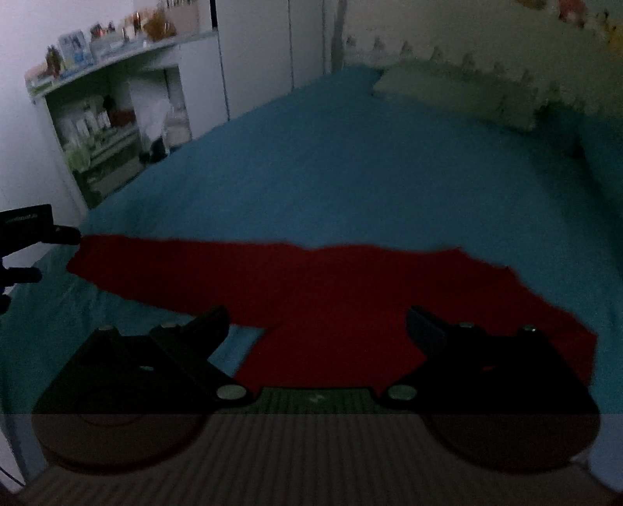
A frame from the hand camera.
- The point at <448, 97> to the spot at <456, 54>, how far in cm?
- about 51.4cm
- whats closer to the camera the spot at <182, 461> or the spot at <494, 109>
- the spot at <182, 461>
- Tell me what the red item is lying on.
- A bed with a blue cover
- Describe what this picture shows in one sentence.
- A dim bedroom seen from a robot gripper's camera, with a red garment spread on a blue-covered bed, a pale pillow near the headboard and a cluttered white shelf unit in the corner.
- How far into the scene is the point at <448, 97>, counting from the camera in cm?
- about 88.5cm
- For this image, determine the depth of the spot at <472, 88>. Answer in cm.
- about 86.8cm
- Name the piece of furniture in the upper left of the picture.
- A white shelf unit
